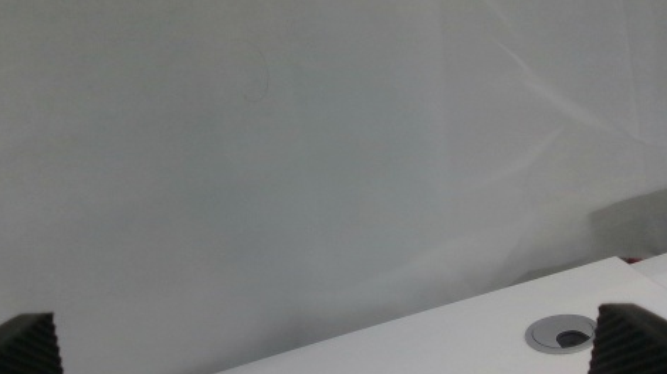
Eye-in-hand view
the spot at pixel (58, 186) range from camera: 534 mm
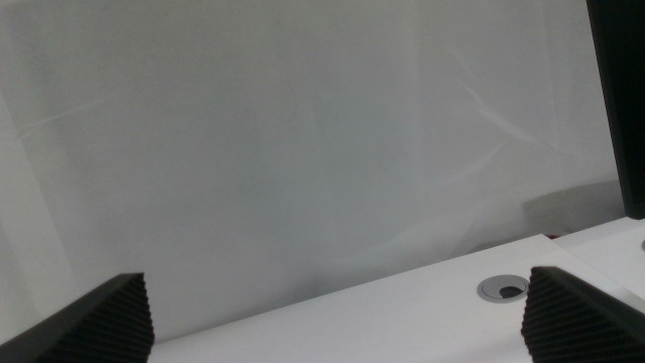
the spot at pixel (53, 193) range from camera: 533 mm
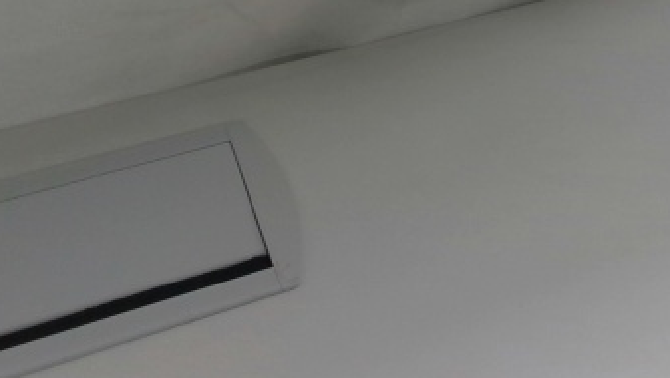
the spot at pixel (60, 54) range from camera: 507 mm
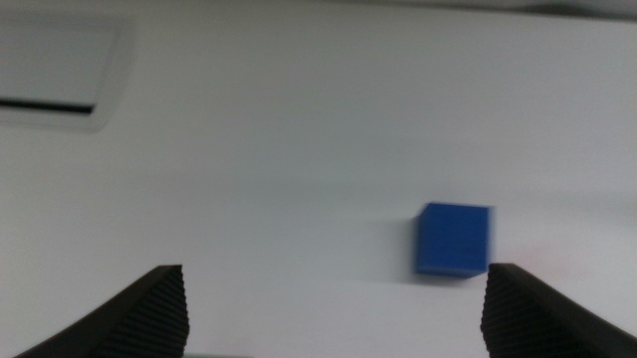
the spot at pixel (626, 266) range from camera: 397 mm
